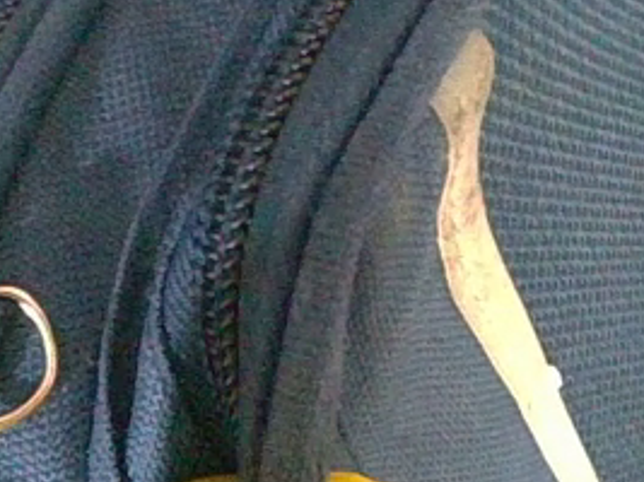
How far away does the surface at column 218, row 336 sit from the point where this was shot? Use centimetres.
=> The camera is 8.1 cm from the surface at column 218, row 336.
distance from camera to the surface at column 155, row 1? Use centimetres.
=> The camera is 9.1 cm from the surface at column 155, row 1.
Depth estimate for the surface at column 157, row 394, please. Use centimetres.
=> About 8.6 cm from the camera.
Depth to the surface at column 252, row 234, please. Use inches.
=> It's roughly 3.2 in from the lens.
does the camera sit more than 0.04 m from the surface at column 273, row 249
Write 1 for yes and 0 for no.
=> 1
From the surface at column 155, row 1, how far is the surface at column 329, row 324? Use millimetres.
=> That's roughly 37 mm.
